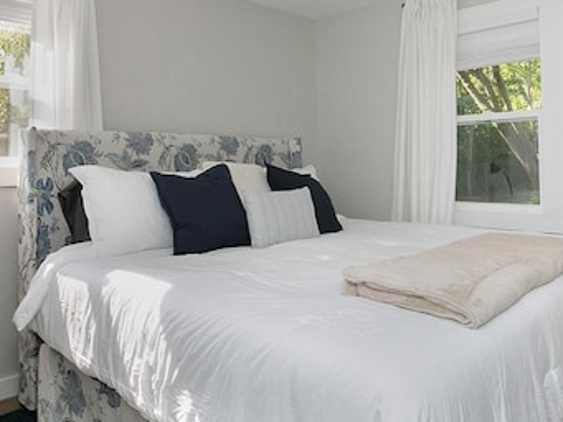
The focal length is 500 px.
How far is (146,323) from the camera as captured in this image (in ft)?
5.34

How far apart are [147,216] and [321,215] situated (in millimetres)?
994

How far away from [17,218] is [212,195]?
107cm

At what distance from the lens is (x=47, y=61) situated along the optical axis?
8.73ft

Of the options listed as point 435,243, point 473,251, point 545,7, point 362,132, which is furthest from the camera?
point 362,132

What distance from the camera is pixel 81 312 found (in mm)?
1934

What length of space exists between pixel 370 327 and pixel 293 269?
723 mm

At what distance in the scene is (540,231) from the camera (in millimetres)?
3064

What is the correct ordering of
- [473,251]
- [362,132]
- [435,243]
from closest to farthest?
[473,251] < [435,243] < [362,132]

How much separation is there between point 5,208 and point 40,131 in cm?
49

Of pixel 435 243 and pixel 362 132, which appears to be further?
pixel 362 132

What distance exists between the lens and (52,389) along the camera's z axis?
2232 millimetres

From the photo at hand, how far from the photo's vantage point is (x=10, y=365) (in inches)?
106

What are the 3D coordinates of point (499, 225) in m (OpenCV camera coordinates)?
(1.43, 0.09, 3.26)

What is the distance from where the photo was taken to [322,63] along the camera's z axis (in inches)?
166

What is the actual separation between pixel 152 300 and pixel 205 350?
35 centimetres

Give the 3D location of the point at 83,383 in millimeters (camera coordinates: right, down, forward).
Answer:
(-804, 698, 2085)

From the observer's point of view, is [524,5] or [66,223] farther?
[524,5]

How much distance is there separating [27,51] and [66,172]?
0.76m

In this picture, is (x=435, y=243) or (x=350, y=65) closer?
(x=435, y=243)

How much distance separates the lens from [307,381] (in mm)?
1122

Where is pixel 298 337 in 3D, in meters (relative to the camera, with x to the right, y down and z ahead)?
(0.04, 0.31, 1.23)

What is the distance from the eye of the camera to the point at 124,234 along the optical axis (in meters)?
2.29
